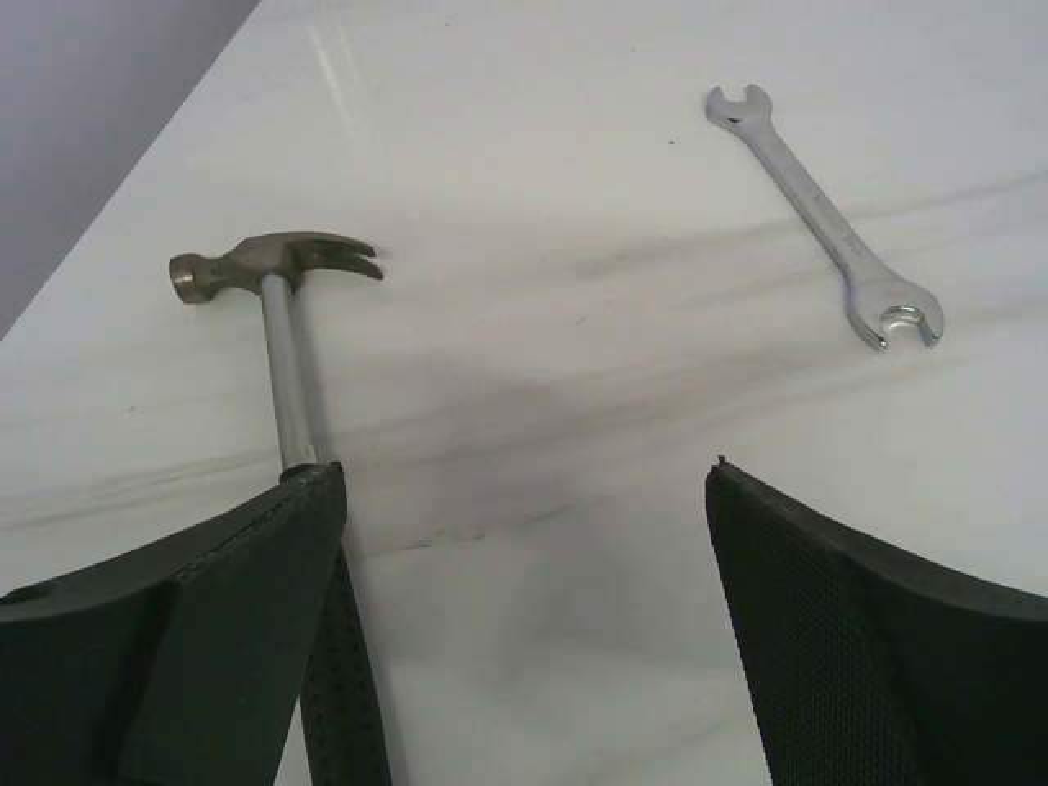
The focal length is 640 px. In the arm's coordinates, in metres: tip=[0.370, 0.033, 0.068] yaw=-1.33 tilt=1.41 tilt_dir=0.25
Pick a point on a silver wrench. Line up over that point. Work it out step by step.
Silver wrench: at (881, 295)
Spot straight below the gripper: (511, 555)
Gap right in the picture ~ 0.141 m
Gap up in the picture ~ 0.096 m
Picture right, in the arm's axes = (cos(yaw), sin(yaw)) = (cos(-1.33), sin(-1.33)) = (0.238, -0.971)
Picture up, in the arm's axes = (-sin(yaw), cos(yaw)) = (0.971, 0.238)
Move = gap right * picture right + gap up * picture up = 0.141 * (0.238, -0.971) + 0.096 * (0.971, 0.238) = (0.127, -0.114) m
Goal = tip + move = (0.370, 0.033) + (0.127, -0.114) = (0.497, -0.081) m
Distance to move = sqrt(0.127**2 + (-0.114)**2) = 0.171 m
Lined up before the move (within 0.02 m)? 0.171 >= 0.02, so no
